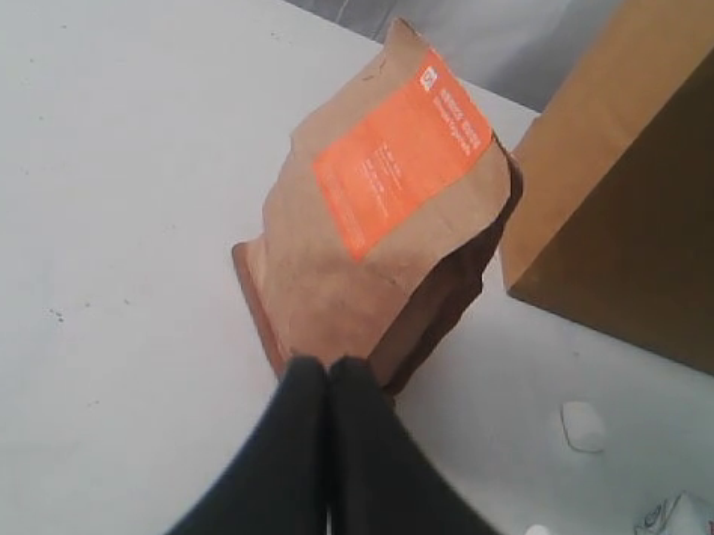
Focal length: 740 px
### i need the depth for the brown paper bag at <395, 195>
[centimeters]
34 centimeters

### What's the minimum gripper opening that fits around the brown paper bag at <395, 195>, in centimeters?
12 centimeters

